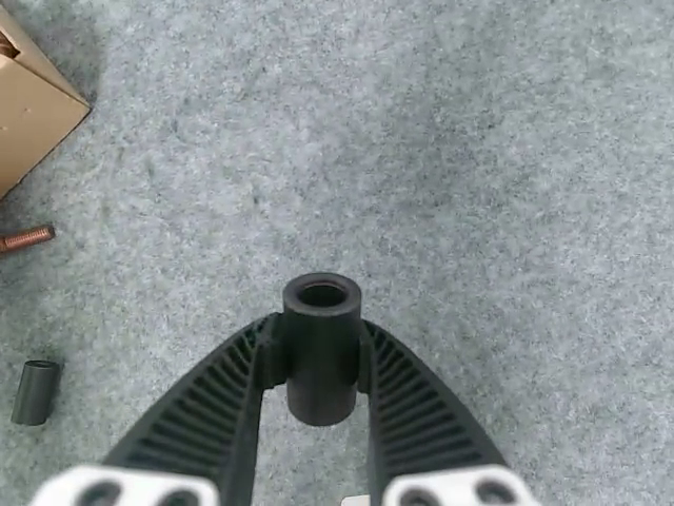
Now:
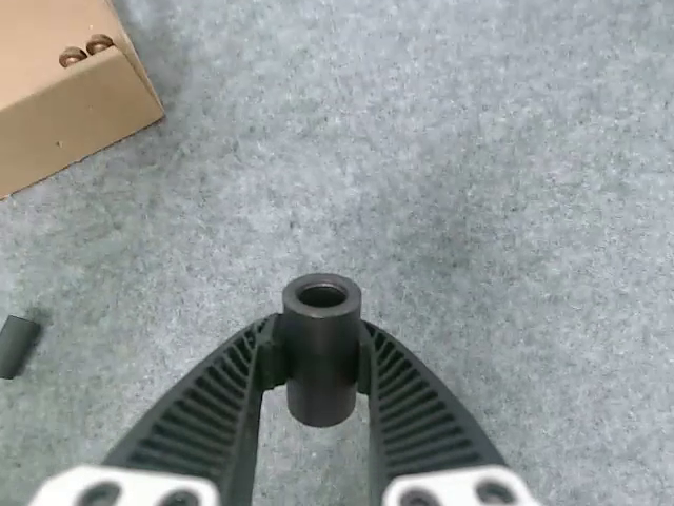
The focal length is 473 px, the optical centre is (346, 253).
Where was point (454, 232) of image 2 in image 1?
[429, 167]
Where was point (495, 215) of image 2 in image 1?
[471, 137]
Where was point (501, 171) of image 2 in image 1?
[470, 83]
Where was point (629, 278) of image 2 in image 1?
[627, 176]
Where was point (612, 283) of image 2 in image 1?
[608, 184]
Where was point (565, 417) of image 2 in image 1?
[574, 338]
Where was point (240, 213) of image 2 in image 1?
[200, 200]
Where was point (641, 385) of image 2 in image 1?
[651, 287]
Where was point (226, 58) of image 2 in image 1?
[138, 21]
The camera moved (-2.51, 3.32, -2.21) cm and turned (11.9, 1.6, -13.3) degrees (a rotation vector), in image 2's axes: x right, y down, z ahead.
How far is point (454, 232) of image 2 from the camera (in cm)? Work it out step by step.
Same point in image 1: (429, 167)
Lens distortion: small
Without the rotation = (429, 167) rotated by (-11.9, -1.6, 13.3) degrees = (421, 285)
Disparity in y = 285 − 232 = 53 px
Pixels from centre = 285 − 253 = 32 px
Depth = (focal length × move down − pixels from centre × move ahead) / disparity = (473 × 3.32 − 32 × (-2.21)) / 53 = (1570.36 − (-70.72)) / 53 = 1641.08 / 53 = 31.0 cm
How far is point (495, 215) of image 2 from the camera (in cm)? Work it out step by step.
Same point in image 1: (471, 137)
Lens distortion: small
Without the rotation = (471, 137) rotated by (-11.9, -1.6, 13.3) degrees = (466, 266)
Disparity in y = 266 − 215 = 51 px
Pixels from centre = 266 − 253 = 13 px
Depth = (focal length × move down − pixels from centre × move ahead) / disparity = (473 × 3.32 − 13 × (-2.21)) / 51 = (1570.36 − (-28.73)) / 51 = 1599.09 / 51 = 31.4 cm
